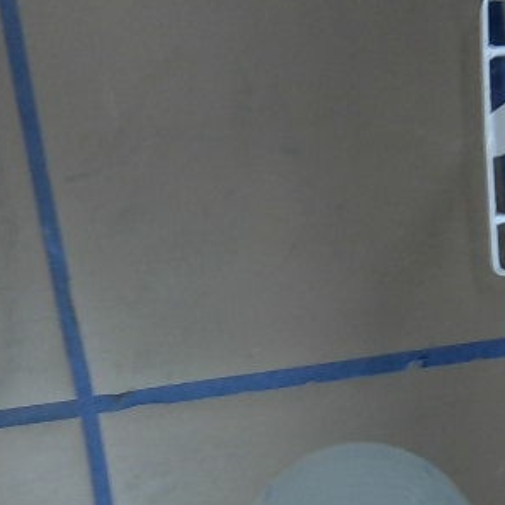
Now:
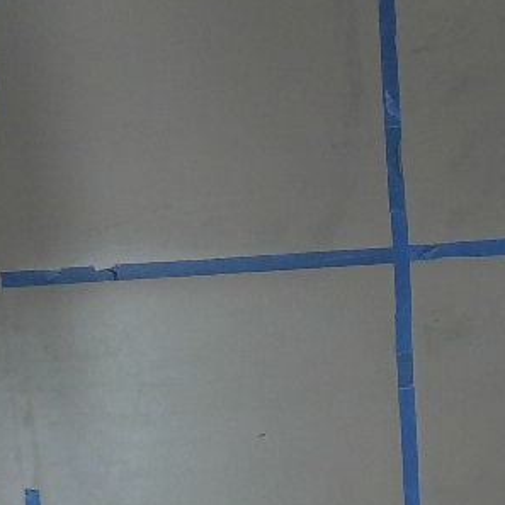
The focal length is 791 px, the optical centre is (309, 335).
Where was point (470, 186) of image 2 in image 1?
[152, 324]
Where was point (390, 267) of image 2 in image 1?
[77, 422]
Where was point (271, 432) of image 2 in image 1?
out of view
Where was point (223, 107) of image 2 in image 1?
out of view
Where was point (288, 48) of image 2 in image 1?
out of view
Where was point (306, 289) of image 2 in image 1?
out of view
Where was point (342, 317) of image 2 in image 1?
[33, 479]
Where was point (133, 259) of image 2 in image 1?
out of view
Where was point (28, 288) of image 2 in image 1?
out of view
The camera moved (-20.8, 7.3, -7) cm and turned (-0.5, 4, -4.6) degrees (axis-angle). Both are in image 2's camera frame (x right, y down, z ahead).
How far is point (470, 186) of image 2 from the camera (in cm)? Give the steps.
Match in image 1: (152, 324)
Lens distortion: small
Without the rotation = (152, 324) rotated by (0.5, -4, 4.6) degrees = (95, 302)
Parallax in x = 95 - 470 = -375 px
Pixels from centre = 95 - 309 = -214 px
Depth = (focal length * move right - pixels from centre * move ahead) / parallax = (791 * (-20.8) - (-214) * (-7)) / (-375) = (-16452.8 - 1498) / (-375) = -17950.8 / (-375) = 47.9 cm
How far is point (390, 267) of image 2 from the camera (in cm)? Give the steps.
Match in image 1: (77, 422)
Lens distortion: small
Without the rotation = (77, 422) rotated by (0.5, -4, 4.6) degrees = (10, 395)
Parallax in x = 10 - 390 = -380 px
Pixels from centre = 10 - 309 = -299 px
Depth = (focal length * move right - pixels from centre * move ahead) / parallax = (791 * (-20.8) - (-299) * (-7)) / (-380) = (-16452.8 - 2093) / (-380) = -18545.8 / (-380) = 48.8 cm
